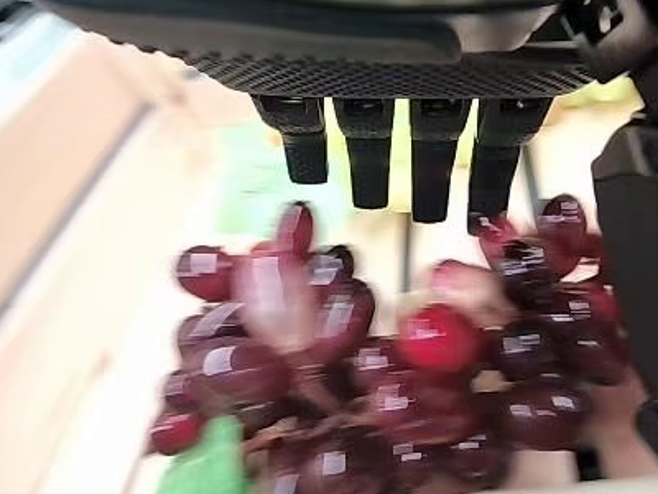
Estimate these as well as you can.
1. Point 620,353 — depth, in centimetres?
13.7 centimetres.
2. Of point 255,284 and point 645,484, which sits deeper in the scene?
Point 255,284.
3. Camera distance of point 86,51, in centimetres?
39.0 centimetres.
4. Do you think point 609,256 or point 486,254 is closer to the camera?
Point 609,256.
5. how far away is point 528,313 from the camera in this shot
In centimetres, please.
13.8 centimetres.
